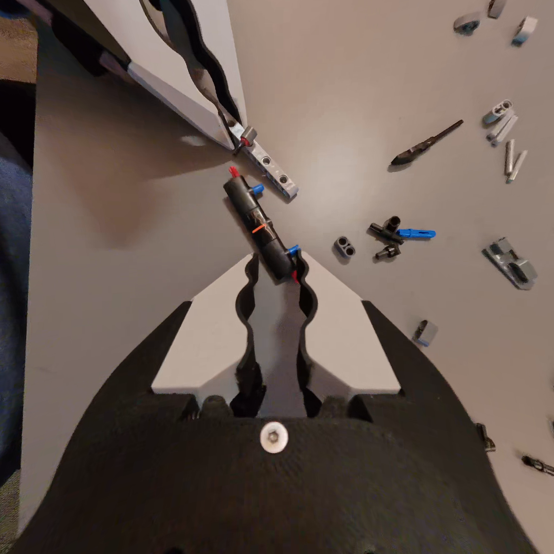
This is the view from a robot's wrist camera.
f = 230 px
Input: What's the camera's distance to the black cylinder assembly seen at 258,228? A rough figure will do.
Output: The depth is 6 inches.
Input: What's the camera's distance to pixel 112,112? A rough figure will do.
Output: The depth is 7 inches.
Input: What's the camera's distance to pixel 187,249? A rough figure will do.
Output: The depth is 6 inches.
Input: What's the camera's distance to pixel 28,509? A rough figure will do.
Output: The depth is 6 inches.
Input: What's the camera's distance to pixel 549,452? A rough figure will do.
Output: The depth is 6 inches.
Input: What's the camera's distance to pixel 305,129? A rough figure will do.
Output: The depth is 7 inches.
